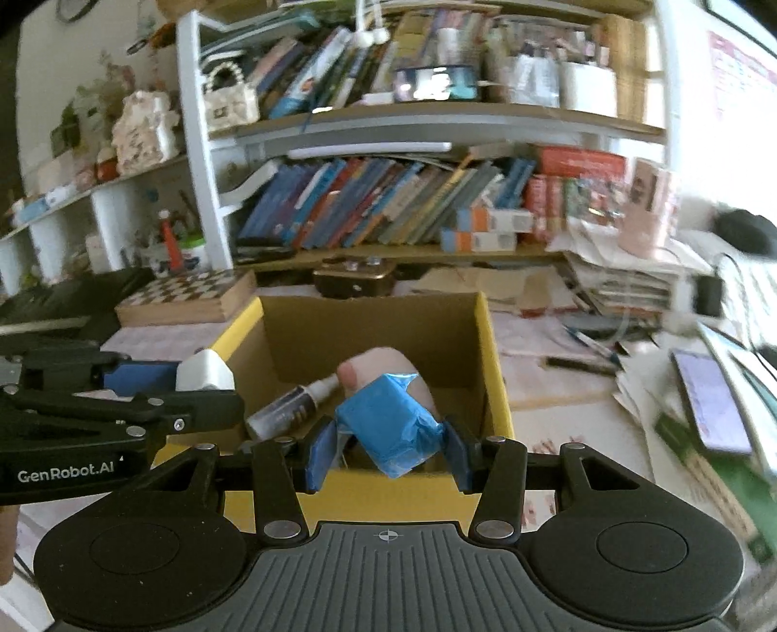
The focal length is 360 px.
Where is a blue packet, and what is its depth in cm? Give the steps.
Location: (395, 429)
Edges: (367, 385), (419, 464)
Apparent span = √((419 - 367)² + (464 - 385)²) = 95 px
Real span ≈ 3.7 cm
Distance = focal length · real span / apparent span = 360 · 3.7 / 95 = 14.0 cm
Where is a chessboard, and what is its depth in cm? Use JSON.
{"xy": [209, 297], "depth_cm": 57.8}
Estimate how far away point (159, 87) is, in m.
0.638
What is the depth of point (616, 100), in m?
0.505
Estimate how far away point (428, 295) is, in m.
0.349
